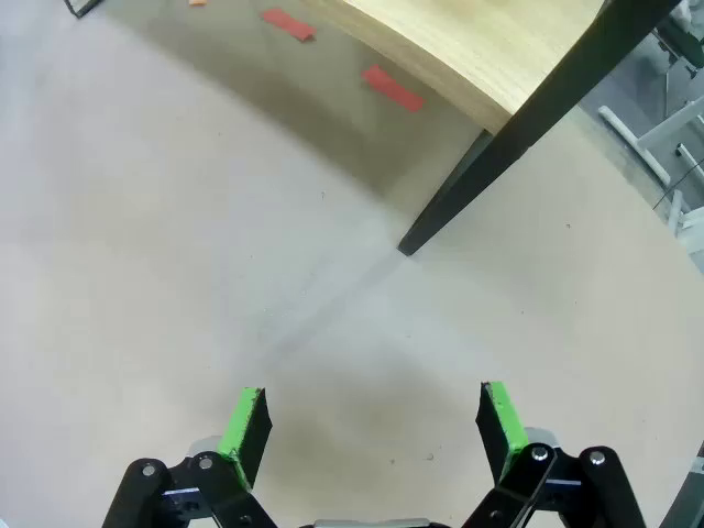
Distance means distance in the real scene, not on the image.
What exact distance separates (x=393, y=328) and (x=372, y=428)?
2.70 inches

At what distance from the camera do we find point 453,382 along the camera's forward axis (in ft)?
0.854

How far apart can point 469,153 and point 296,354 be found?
0.646ft

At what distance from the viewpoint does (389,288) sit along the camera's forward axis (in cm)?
26.6

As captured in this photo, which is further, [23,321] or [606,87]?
[606,87]

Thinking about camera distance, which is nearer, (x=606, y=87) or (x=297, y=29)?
(x=297, y=29)

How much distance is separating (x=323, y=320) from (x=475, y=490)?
167 mm

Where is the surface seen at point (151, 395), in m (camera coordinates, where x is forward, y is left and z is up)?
(0.235, 0.135, -0.082)

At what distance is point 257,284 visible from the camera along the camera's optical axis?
256mm

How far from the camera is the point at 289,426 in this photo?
0.798 feet

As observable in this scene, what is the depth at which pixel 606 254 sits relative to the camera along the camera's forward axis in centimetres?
29.4

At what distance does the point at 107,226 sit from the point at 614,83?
2.082 metres

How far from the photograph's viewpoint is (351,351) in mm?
256

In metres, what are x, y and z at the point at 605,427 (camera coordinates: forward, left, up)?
(0.268, -0.214, -0.129)

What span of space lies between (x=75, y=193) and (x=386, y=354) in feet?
0.868

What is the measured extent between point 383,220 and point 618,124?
1697mm

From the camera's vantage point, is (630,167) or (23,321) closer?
(23,321)

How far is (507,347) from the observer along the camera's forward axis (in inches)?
10.58

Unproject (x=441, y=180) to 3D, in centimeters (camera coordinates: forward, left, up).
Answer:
(28.4, -6.6, 6.9)

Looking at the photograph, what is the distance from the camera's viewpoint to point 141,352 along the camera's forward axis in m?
0.239

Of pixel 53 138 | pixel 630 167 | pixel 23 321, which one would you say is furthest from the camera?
pixel 630 167

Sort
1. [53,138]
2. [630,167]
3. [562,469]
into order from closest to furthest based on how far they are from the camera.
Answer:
[562,469] → [53,138] → [630,167]

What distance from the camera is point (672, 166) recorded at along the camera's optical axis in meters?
1.473
